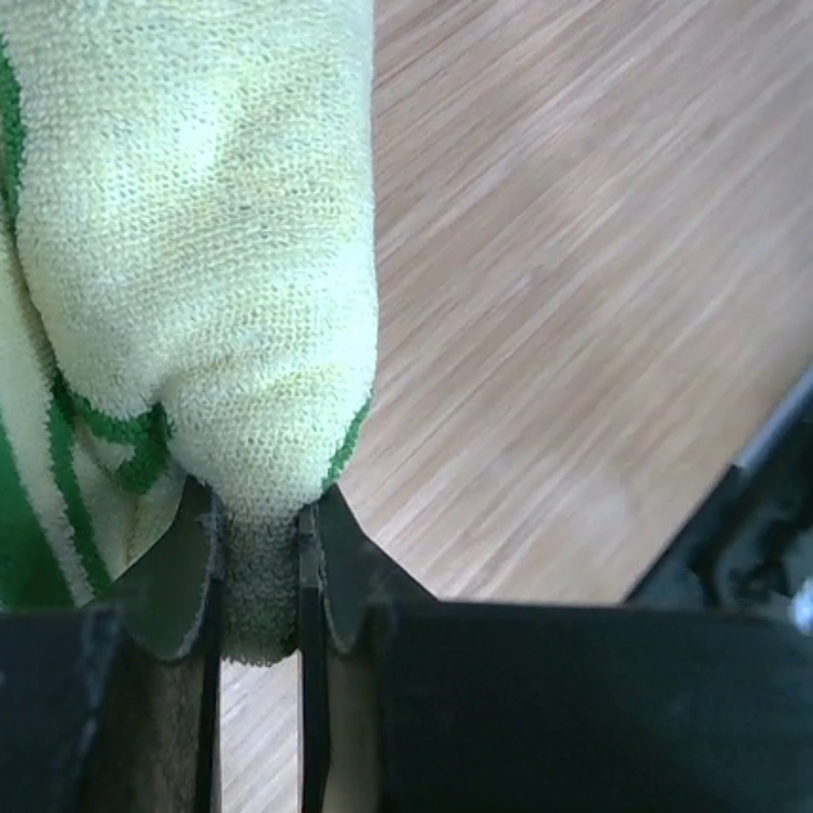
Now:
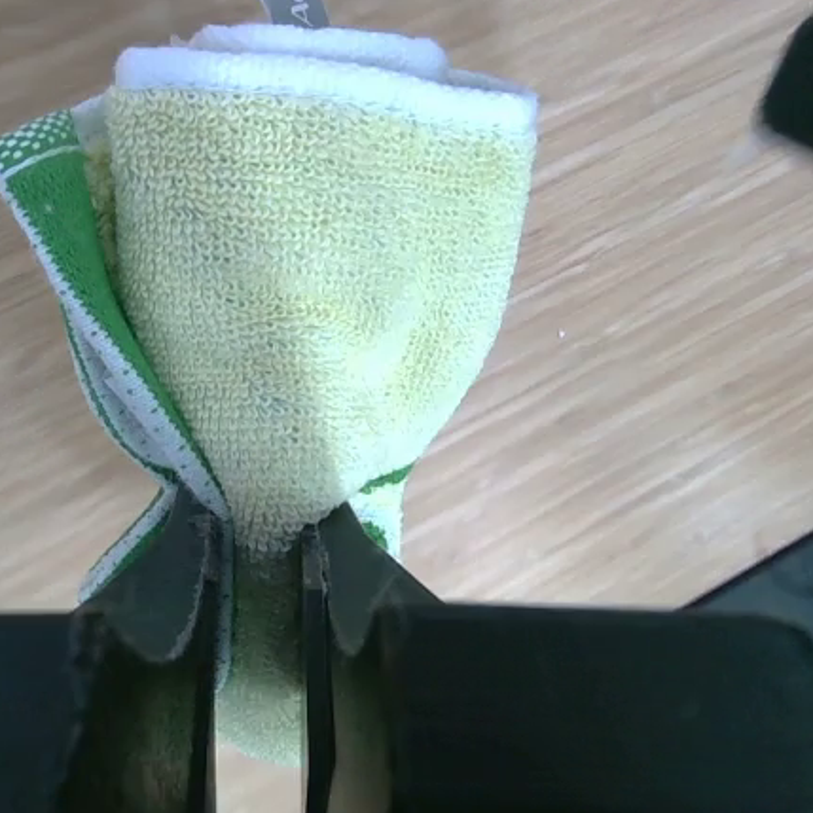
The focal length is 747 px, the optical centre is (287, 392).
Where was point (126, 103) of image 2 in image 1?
moved
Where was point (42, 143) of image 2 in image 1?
moved
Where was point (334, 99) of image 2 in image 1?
out of view
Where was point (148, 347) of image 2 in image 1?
moved
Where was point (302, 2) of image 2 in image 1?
out of view
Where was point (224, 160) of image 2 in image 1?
moved
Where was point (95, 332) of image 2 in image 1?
moved
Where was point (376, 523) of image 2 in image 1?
moved
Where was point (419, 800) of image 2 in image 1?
on the gripper
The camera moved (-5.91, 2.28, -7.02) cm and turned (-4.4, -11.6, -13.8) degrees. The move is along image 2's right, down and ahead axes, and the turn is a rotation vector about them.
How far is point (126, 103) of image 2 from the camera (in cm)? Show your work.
Match in image 1: it moved, so can't triangulate
Depth by eye ≈ 9.1 cm
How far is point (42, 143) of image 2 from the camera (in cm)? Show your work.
Match in image 1: it moved, so can't triangulate
Depth by eye ≈ 9.5 cm
